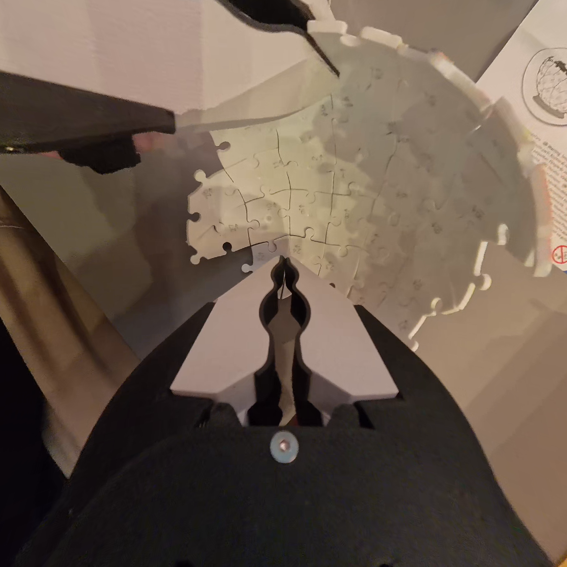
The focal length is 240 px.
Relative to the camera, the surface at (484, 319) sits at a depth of 16cm.
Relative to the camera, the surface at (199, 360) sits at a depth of 7cm.
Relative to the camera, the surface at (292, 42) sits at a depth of 6cm.
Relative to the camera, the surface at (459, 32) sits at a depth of 15cm.
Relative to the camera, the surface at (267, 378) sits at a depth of 7cm.
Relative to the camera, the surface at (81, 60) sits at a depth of 5cm.
